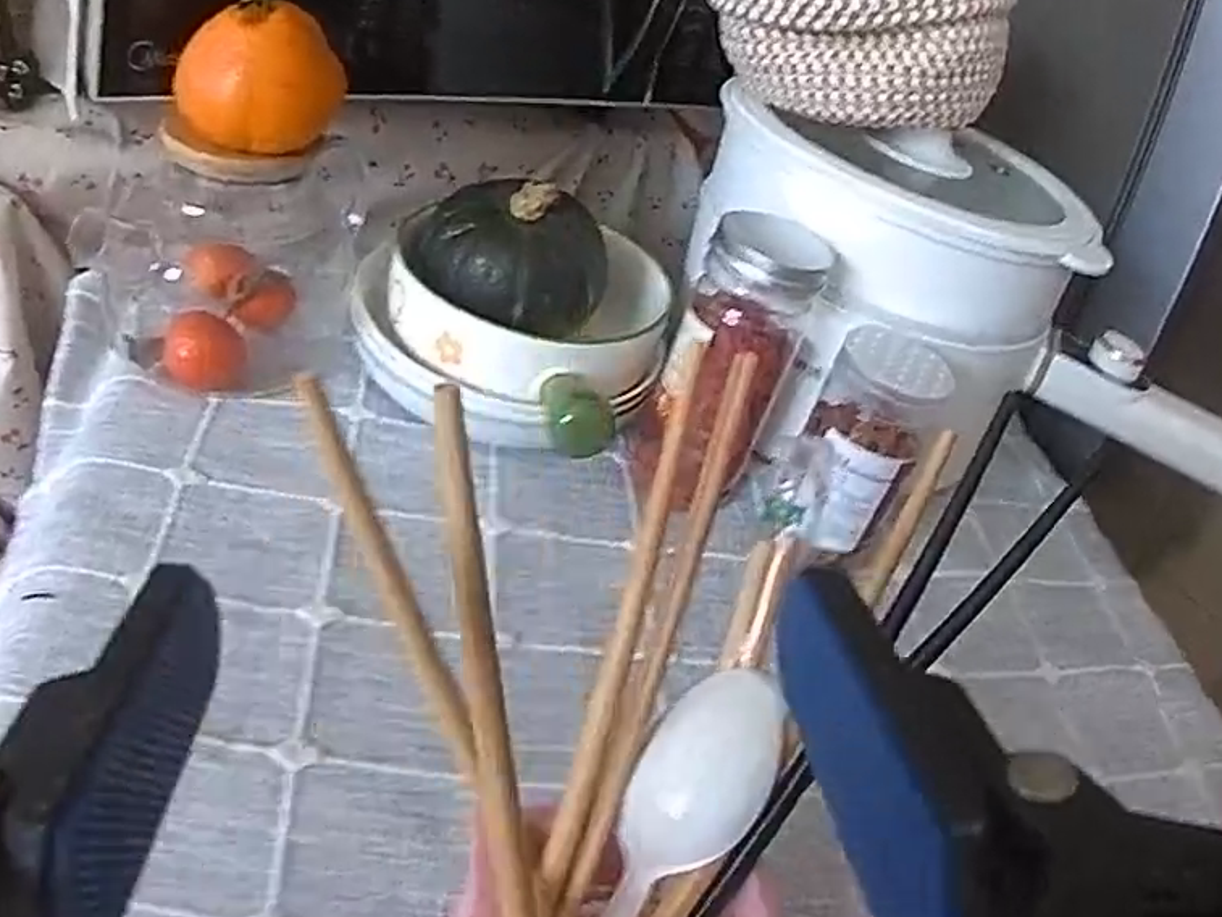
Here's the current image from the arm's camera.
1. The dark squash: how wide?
0.105 m
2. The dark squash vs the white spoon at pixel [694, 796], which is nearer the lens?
The white spoon
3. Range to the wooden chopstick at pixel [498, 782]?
0.207 m
